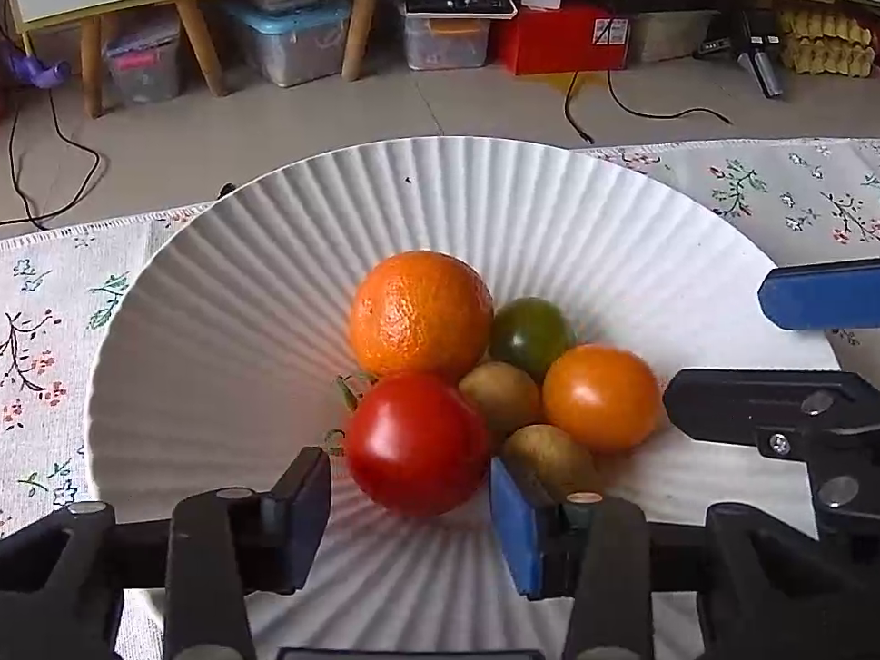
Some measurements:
Taking the white ribbed bowl seen at (225, 347) as reference, the orange tomato seen at (603, 396) appears on the right side in the photo.
Horizontal move in the image needed to bring the red tomato seen at (417, 445) to the orange tomato seen at (603, 396): right.
